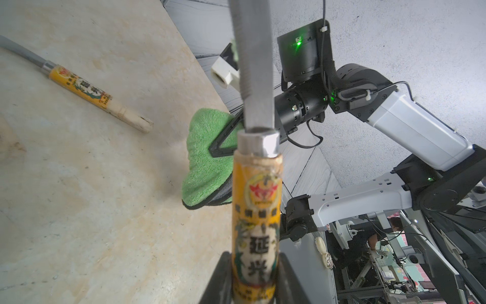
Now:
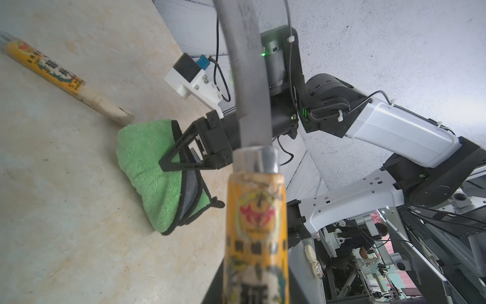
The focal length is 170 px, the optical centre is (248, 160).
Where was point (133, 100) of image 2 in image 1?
[151, 108]
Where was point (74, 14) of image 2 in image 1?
[97, 33]
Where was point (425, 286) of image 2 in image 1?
[438, 279]
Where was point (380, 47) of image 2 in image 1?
[393, 36]
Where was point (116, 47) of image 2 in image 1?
[134, 58]
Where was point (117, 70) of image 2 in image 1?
[135, 80]
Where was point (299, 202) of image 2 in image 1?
[309, 197]
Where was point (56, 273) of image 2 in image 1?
[101, 260]
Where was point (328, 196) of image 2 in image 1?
[337, 193]
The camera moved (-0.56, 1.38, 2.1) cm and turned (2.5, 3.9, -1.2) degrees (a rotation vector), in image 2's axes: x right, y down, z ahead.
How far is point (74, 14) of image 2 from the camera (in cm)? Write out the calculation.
Match in image 1: (97, 33)
Lens distortion: small, but non-square pixels can throw off triangulation
Depth ≈ 27.8 cm
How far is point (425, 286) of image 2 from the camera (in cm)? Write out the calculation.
Match in image 1: (438, 279)
Lens distortion: small, but non-square pixels can throw off triangulation
Depth ≈ 53.1 cm
